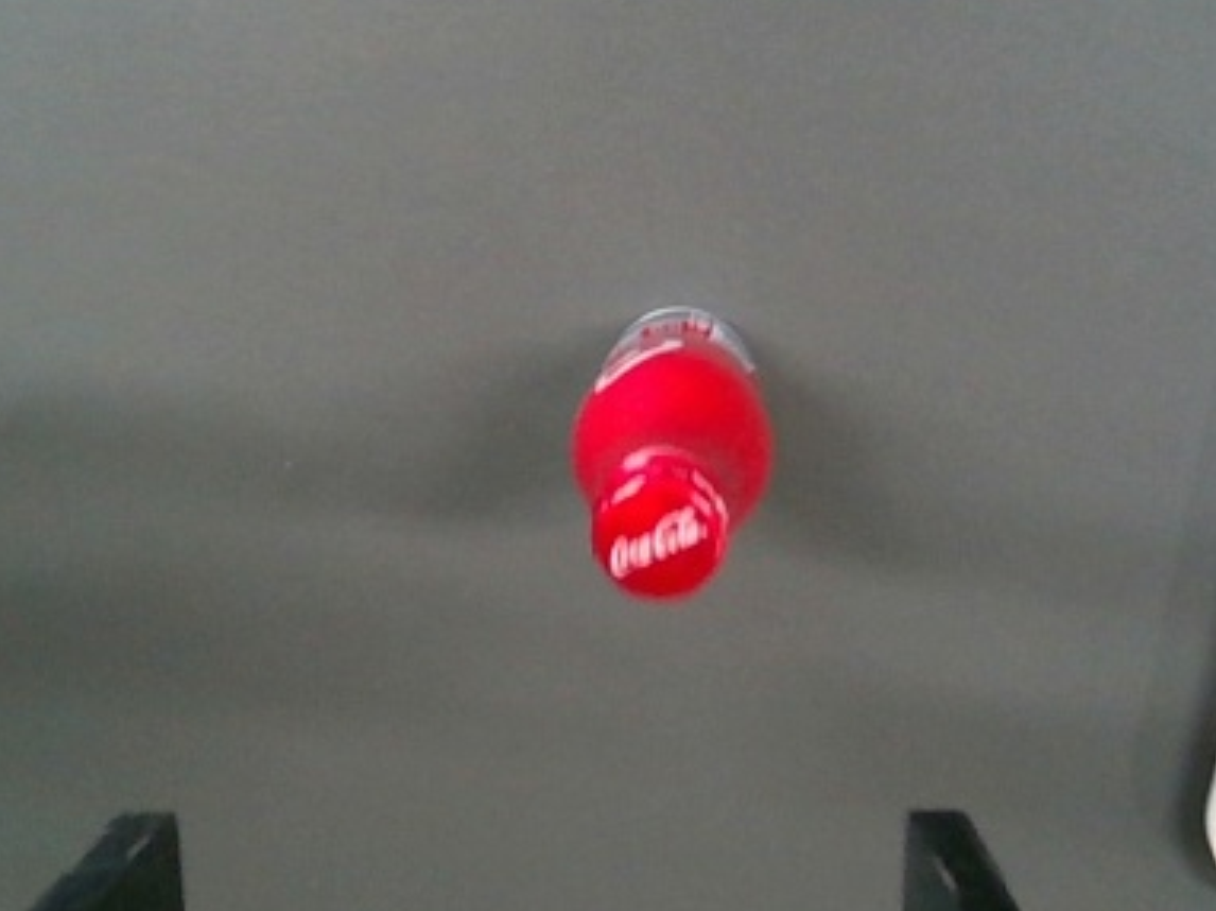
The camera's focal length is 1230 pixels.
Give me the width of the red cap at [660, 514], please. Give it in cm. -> 2.8
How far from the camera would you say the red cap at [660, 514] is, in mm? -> 245
